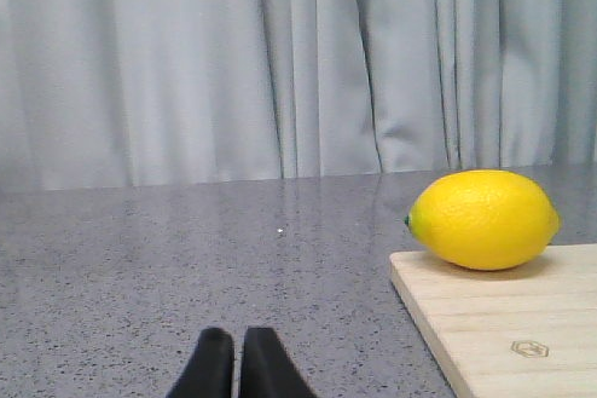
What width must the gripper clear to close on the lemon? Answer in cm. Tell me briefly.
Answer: Something like 6.3 cm.
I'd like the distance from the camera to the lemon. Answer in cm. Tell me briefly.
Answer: It's roughly 36.4 cm from the lens.
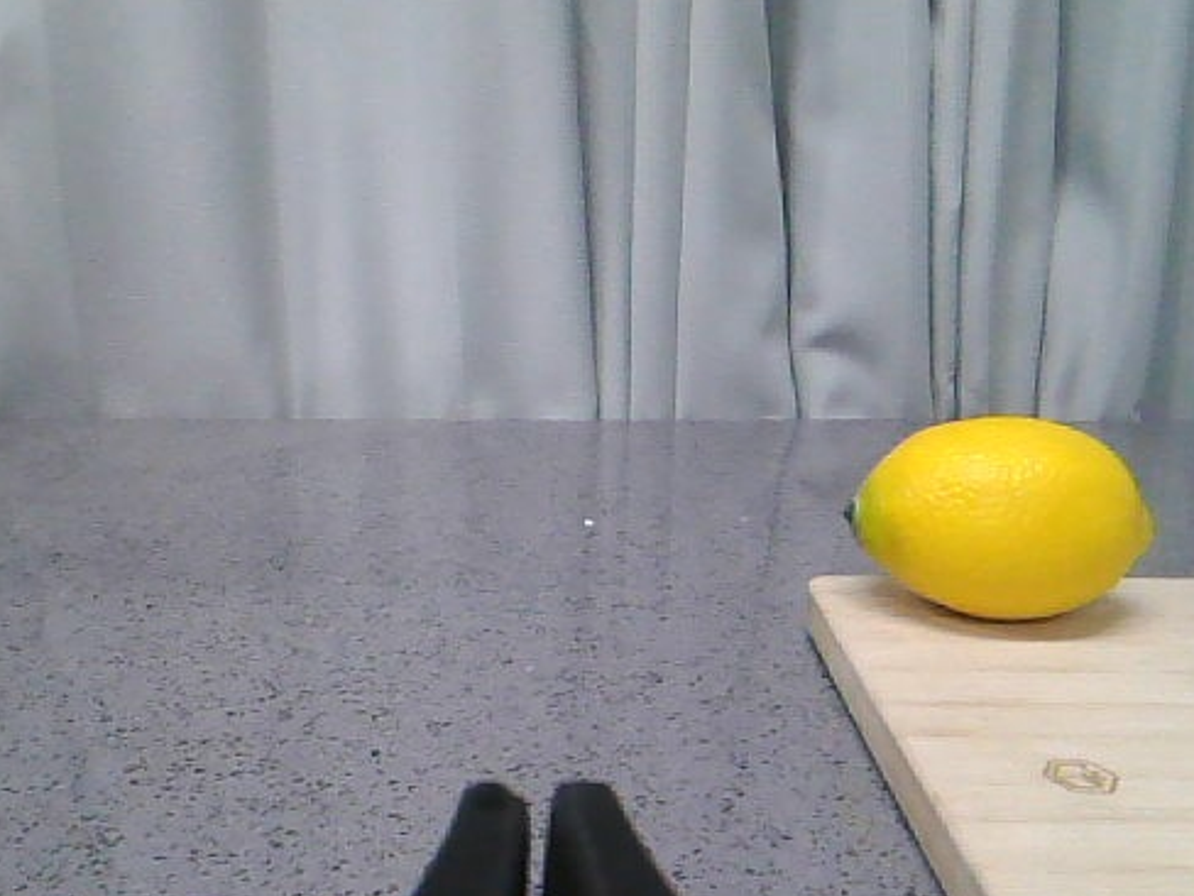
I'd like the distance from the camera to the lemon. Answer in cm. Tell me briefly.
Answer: It's roughly 36.5 cm from the lens.
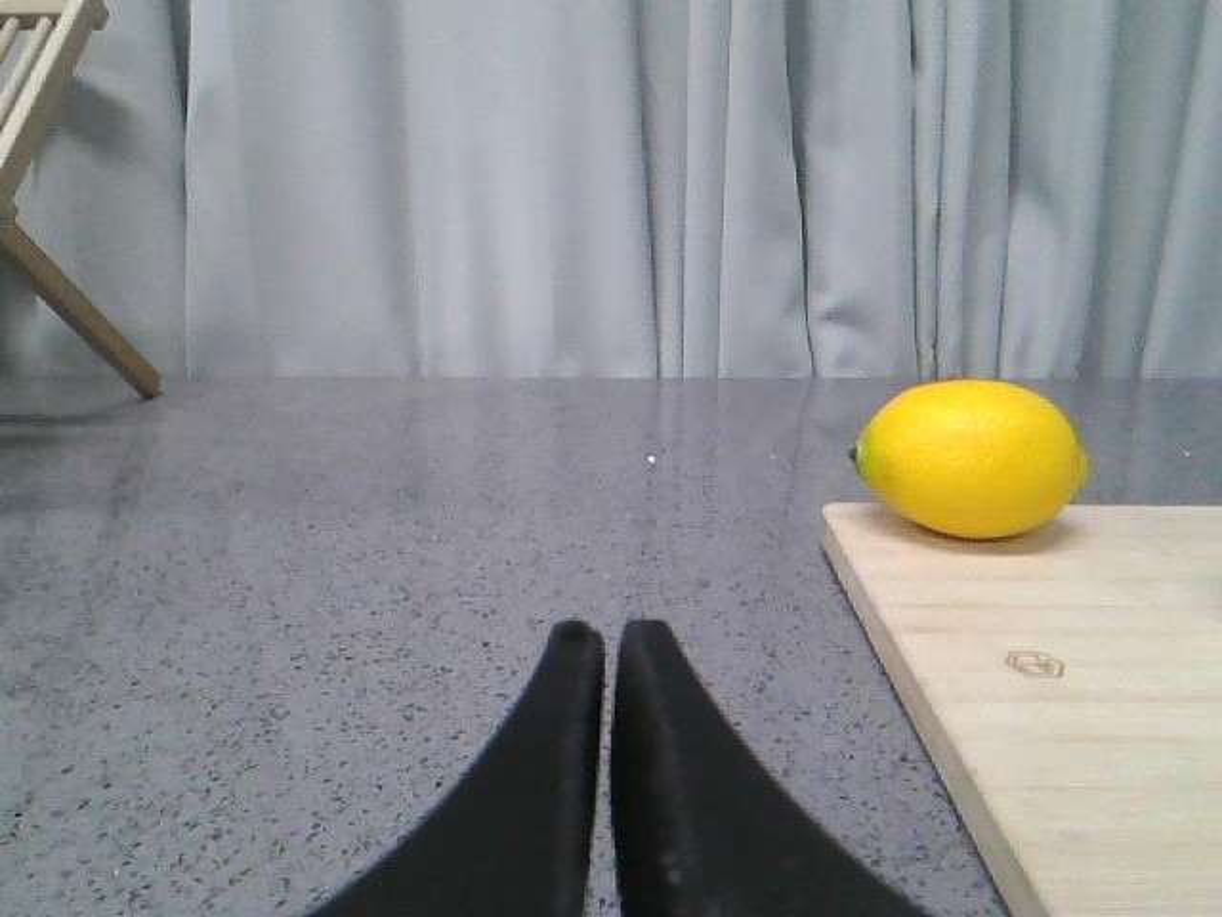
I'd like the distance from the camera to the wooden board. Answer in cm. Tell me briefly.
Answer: It's roughly 30.8 cm from the lens.
